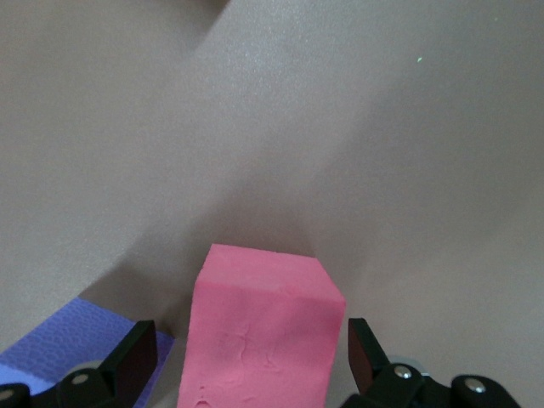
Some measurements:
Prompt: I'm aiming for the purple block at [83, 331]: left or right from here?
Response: left

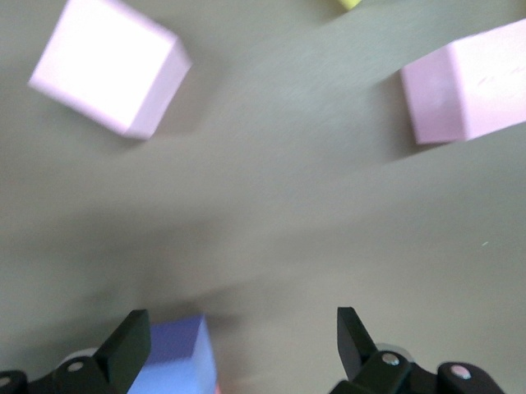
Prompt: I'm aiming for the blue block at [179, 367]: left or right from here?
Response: left

